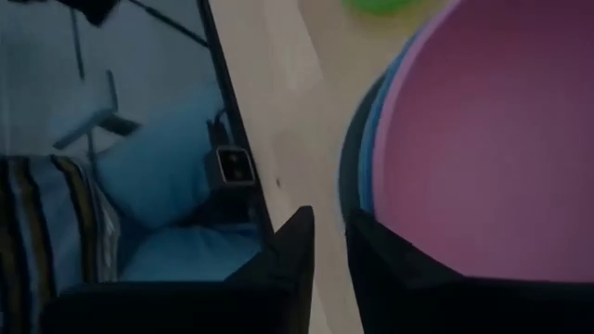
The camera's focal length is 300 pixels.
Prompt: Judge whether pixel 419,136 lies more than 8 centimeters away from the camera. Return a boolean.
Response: True

